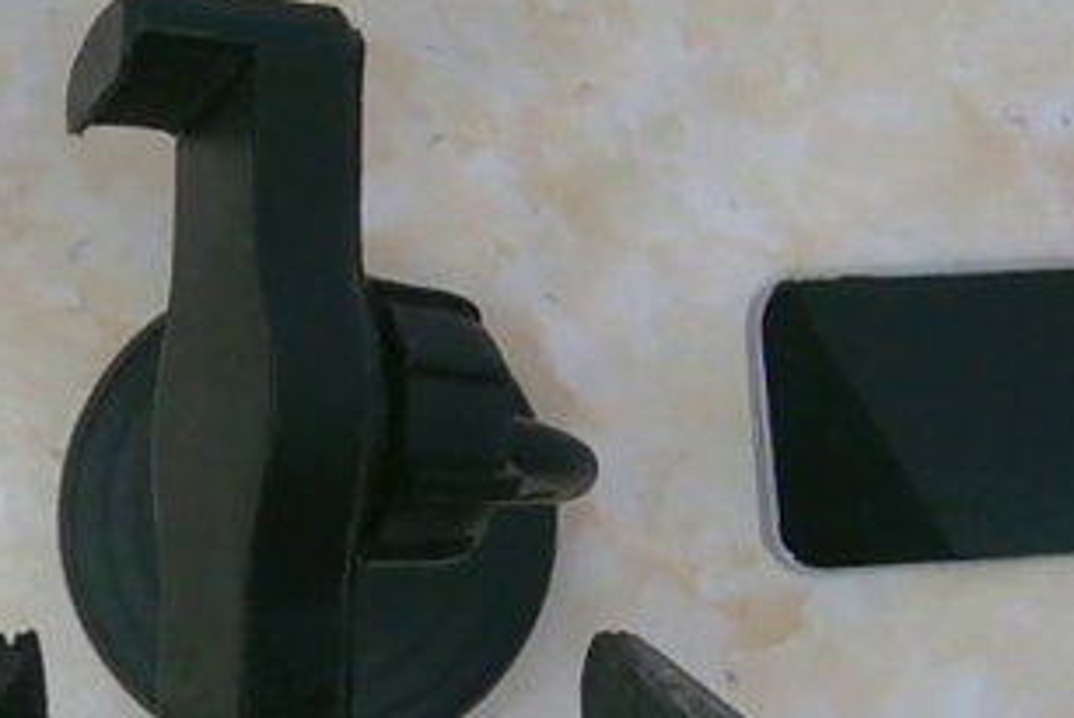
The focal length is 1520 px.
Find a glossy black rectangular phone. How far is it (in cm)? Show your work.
Pixel: (1058, 411)
Opposite edges: (1041, 272), (1059, 551)
Size in the image = √((1059 − 1041)² + (551 − 272)²) = 280 px
Physical size ≈ 6.8 cm
Depth = focal length × physical size ÷ size in the image = 1520 × 6.8 ÷ 280 = 36.9 cm
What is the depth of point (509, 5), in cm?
36.5
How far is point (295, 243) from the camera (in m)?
0.14
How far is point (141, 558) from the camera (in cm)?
34.0
